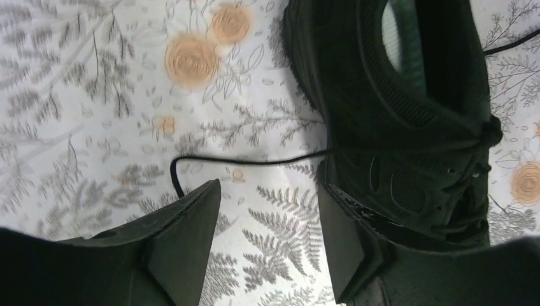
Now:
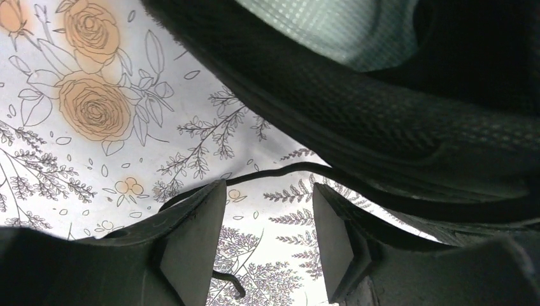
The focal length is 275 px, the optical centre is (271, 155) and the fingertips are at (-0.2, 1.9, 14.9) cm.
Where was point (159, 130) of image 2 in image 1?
[222, 100]
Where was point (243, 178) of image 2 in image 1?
[252, 163]
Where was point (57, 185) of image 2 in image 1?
[108, 90]
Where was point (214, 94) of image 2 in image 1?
[273, 101]
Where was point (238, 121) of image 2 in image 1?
[275, 125]
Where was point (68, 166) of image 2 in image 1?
[132, 84]
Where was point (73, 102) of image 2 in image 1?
[180, 49]
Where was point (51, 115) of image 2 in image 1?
[158, 46]
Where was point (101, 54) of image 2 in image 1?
[225, 38]
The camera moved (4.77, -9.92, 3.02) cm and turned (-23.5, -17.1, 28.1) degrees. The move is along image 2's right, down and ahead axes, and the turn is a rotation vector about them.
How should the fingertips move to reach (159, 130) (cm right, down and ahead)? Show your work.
In image 1: (222, 100)
Lens distortion: small
Without the rotation = (222, 100) rotated by (23.5, 17.1, -28.1) degrees = (248, -13)
Shift in y = -13 - 130 = -143 px
Pixels from centre = -13 - 155 = -168 px
Depth = (focal length * move down - pixels from centre * move ahead) / shift = (275 * (-9.92) - (-168) * 3.02) / (-143) = (-2728 - (-507.36)) / (-143) = -2220.64 / (-143) = 15.5 cm
Right of the camera = (x - centre x) * depth / focal length = (159 - 271) * 15.5 / 275 = -6.3 cm
Down from the camera = (y - centre y) * depth / focal length = (130 - 155) * 15.5 / 275 = -1.4 cm
From the fingertips = (right, down, depth) - fingertips = (-6.3, -1.4, 15.5) - (-0.2, 1.9, 14.9) = (-6.1, -3.3, 0.6) cm
If I closed now, would that point be between the fingertips? no
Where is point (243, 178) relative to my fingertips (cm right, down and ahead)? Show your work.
In image 1: (252, 163)
Lens distortion: small
Without the rotation = (252, 163) rotated by (23.5, 17.1, -28.1) degrees = (312, 35)
Shift in y = 35 - 178 = -143 px
Pixels from centre = 35 - 155 = -120 px
Depth = (focal length * move down - pixels from centre * move ahead) / shift = (275 * (-9.92) - (-120) * 3.02) / (-143) = (-2728 - (-362.4)) / (-143) = -2365.6 / (-143) = 16.5 cm
Right of the camera = (x - centre x) * depth / focal length = (243 - 271) * 16.5 / 275 = -1.7 cm
Down from the camera = (y - centre y) * depth / focal length = (178 - 155) * 16.5 / 275 = 1.4 cm
From the fingertips = (right, down, depth) - fingertips = (-1.7, 1.4, 16.5) - (-0.2, 1.9, 14.9) = (-1.5, -0.5, 1.6) cm
If I closed now, would that point be between the fingertips? maybe
